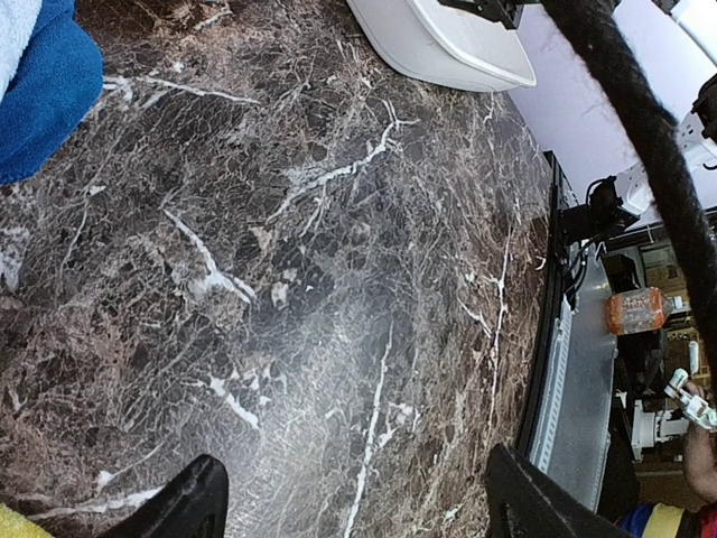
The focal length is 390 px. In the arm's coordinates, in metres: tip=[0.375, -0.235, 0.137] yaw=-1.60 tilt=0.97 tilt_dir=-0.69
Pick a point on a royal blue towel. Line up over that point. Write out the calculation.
Royal blue towel: at (56, 86)
Where the gripper would land: (203, 427)
Offset right in the picture ≈ -0.106 m
Offset up in the picture ≈ 0.147 m
Picture right, in the arm's axes = (cos(yaw), sin(yaw)) = (cos(-1.60), sin(-1.60)) = (-0.029, -1.000)
Picture up, in the arm's axes = (-sin(yaw), cos(yaw)) = (1.000, -0.029)
Move = offset right * picture right + offset up * picture up = -0.106 * (-0.029, -1.000) + 0.147 * (1.000, -0.029) = (0.150, 0.102) m
Target = tip + move = (0.375, -0.235) + (0.150, 0.102) = (0.525, -0.133) m
Length of the move = sqrt(0.150^2 + 0.102^2) = 0.181 m
Lined up to begin with (within 0.02 m)? 0.181 >= 0.02, so no
